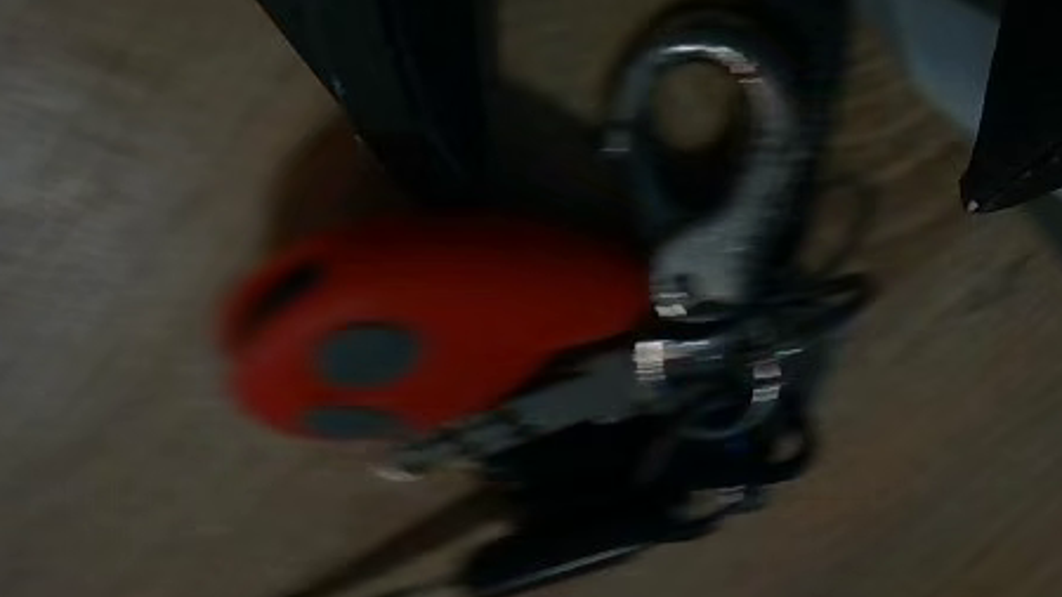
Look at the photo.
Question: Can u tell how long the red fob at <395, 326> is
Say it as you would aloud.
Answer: Two inches

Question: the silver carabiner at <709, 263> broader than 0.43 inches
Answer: Yep

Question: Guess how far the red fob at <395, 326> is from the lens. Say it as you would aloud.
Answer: Four inches

